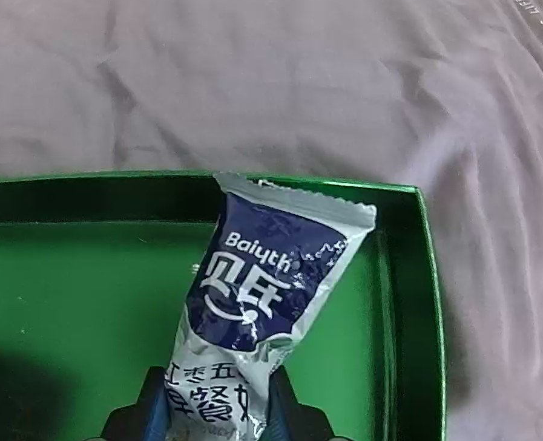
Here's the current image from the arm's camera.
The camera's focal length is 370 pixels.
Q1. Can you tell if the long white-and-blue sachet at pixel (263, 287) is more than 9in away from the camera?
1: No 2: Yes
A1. 1

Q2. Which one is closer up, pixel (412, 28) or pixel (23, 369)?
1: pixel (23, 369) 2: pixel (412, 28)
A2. 1

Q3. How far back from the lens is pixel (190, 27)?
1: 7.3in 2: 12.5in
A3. 1

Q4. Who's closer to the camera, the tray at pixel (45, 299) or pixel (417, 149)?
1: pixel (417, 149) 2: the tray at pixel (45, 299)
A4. 2

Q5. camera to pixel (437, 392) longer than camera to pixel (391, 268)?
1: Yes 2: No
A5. 2

